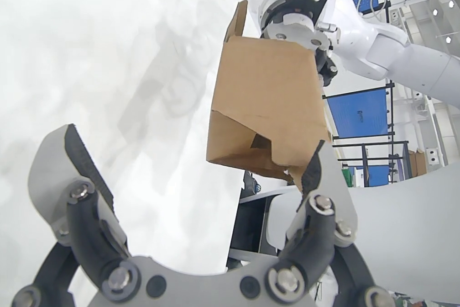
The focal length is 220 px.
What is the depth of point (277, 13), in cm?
26.7
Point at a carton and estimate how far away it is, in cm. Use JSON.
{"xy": [266, 97], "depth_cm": 15.6}
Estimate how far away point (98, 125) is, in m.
0.230
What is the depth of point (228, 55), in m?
0.179
